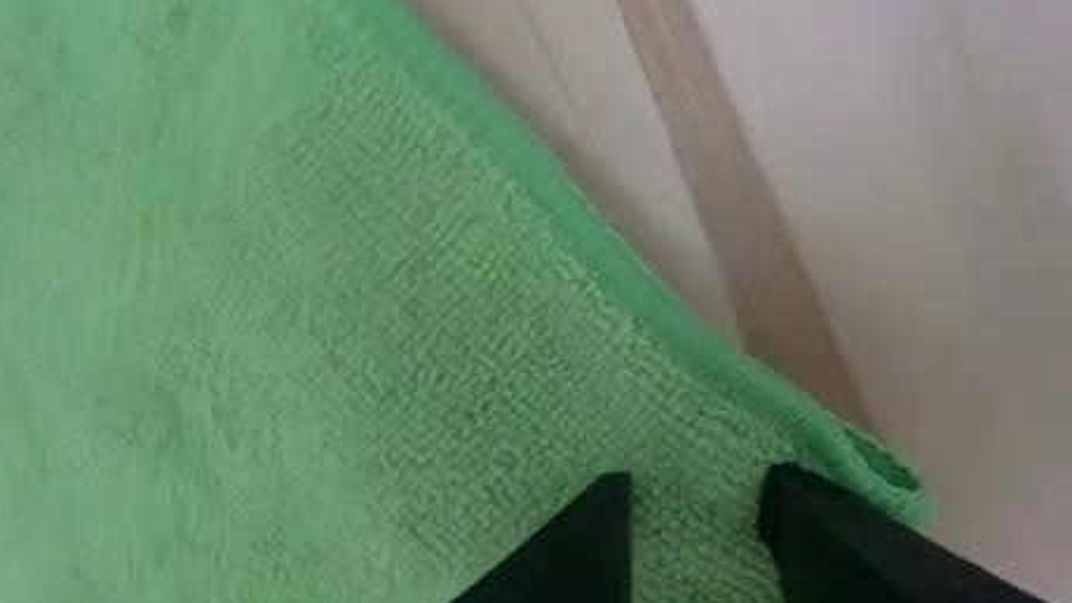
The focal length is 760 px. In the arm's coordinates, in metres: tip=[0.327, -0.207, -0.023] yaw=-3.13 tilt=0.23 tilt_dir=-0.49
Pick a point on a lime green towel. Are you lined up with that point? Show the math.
Lime green towel: at (226, 343)
Spot straight below the gripper: (700, 503)
Error right in the image: about -0.081 m
Error up in the image: about 0.019 m
Image right, in the arm's axes = (cos(yaw), sin(yaw)) = (cos(-3.13), sin(-3.13)) = (-1.000, -0.012)
Image up, in the arm's axes = (-sin(yaw), cos(yaw)) = (0.012, -1.000)
Move = error right * image right + error up * image up = -0.081 * (-1.000, -0.012) + 0.019 * (0.012, -1.000) = (0.081, -0.018) m
New position = tip + move = (0.327, -0.207) + (0.081, -0.018) = (0.408, -0.225) m
Length of the move = sqrt(0.081^2 + (-0.018)^2) = 0.083 m
Lined up (within 0.02 m)? 0.083 >= 0.02, so no
